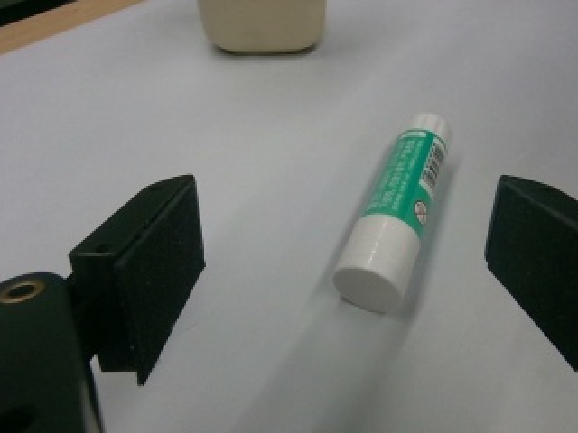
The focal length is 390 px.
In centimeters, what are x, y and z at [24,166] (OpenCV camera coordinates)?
(-13.3, -2.5, 20.7)

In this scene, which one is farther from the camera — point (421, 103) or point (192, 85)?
point (192, 85)

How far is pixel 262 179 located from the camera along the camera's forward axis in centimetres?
19.3

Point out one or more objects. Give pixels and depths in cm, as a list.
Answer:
- glue stick (396, 211): 14.2 cm

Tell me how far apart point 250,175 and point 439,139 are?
9.0 centimetres

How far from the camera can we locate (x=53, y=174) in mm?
203

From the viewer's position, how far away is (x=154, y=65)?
10.55 inches

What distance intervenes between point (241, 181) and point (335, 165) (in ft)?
0.155

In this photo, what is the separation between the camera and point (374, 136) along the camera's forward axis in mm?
209

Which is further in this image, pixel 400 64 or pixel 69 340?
pixel 400 64

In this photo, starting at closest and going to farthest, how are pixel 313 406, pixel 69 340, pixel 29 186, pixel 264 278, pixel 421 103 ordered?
1. pixel 69 340
2. pixel 313 406
3. pixel 264 278
4. pixel 29 186
5. pixel 421 103

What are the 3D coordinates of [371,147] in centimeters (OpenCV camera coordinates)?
(4.3, -3.6, 20.3)

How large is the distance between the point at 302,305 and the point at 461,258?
0.222 feet

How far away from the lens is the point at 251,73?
0.846 feet

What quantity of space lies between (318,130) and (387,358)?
128 millimetres

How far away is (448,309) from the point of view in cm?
14.1

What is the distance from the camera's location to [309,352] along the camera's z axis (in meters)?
0.135

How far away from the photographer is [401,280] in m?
0.130
